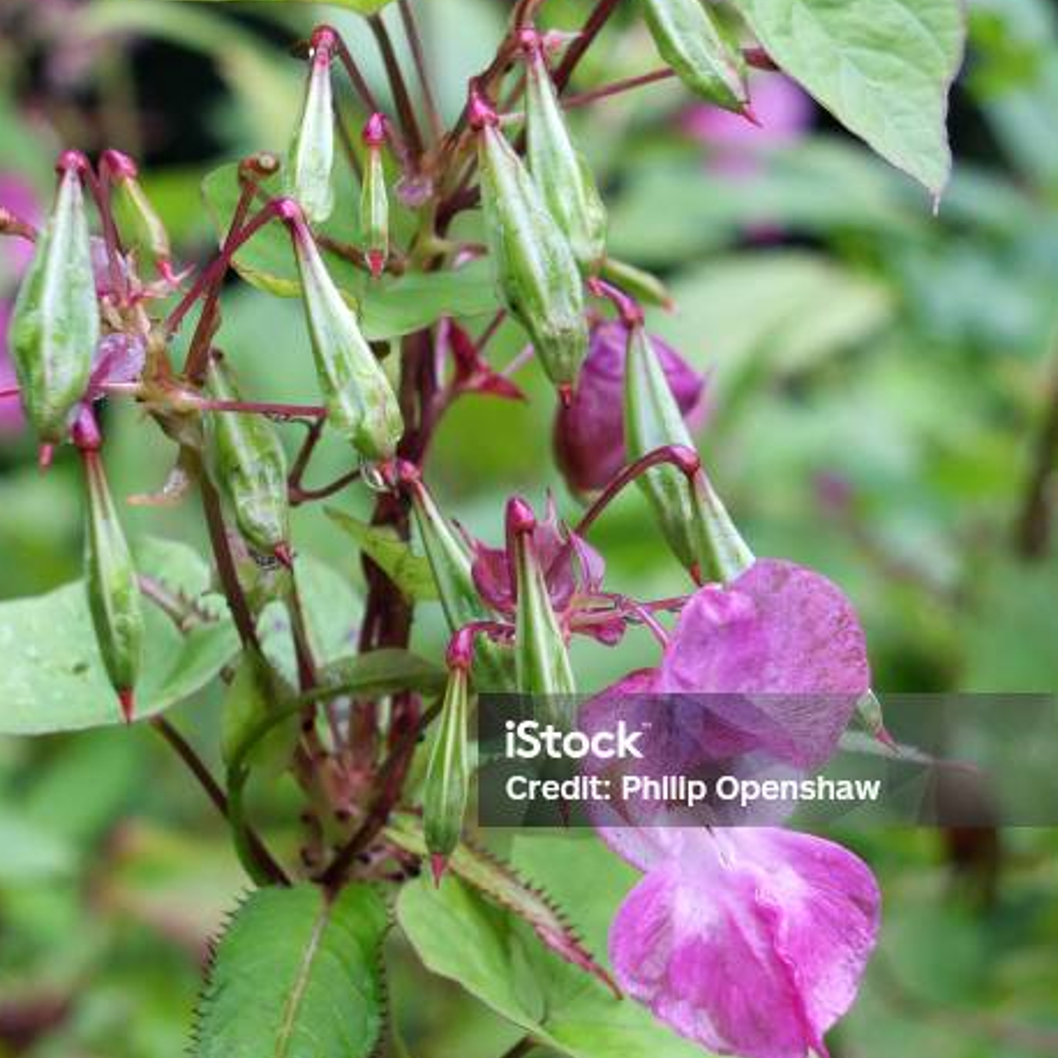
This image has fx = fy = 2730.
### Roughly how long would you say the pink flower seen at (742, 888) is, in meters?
0.037 meters

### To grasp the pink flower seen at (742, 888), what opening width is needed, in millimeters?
21 millimeters

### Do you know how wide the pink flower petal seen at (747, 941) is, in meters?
0.019 meters

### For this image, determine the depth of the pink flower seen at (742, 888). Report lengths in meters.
0.208 meters

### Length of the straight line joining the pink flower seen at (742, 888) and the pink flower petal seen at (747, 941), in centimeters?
0.4 centimeters

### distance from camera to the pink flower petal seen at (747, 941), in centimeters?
20.6 centimeters

